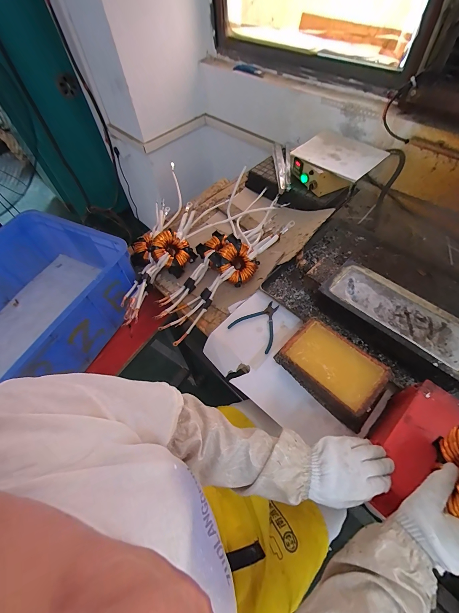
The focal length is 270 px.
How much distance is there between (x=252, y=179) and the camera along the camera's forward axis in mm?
1093

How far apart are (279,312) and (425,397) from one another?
0.362 meters

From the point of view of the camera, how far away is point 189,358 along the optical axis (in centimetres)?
134.6

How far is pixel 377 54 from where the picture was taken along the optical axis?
33.51 inches

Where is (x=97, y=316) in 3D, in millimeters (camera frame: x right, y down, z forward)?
(-364, 29, 751)

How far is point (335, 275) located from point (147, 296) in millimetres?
541

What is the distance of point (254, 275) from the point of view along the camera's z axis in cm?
82.0

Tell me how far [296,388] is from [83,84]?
1.597 metres

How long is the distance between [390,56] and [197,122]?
0.872 meters

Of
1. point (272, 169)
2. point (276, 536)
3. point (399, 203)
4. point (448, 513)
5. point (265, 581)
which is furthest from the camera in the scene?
point (272, 169)

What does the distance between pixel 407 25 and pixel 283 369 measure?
1.028m

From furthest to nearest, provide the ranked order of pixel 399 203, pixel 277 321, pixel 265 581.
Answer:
pixel 399 203 > pixel 277 321 > pixel 265 581

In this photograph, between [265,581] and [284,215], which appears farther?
[284,215]

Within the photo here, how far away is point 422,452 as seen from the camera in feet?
1.462

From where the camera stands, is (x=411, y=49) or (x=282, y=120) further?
(x=282, y=120)

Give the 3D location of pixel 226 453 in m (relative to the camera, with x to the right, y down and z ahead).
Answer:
(-0.004, 0.210, 0.390)

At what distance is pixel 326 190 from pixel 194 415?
0.843 meters

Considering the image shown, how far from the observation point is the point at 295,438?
0.417 metres

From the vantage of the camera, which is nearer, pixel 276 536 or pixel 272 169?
pixel 276 536

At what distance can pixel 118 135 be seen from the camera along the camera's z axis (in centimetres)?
138.7

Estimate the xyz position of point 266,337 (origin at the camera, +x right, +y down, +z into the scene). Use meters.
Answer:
(0.095, 0.080, 0.698)

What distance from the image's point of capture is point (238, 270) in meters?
0.796

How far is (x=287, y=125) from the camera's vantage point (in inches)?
45.10
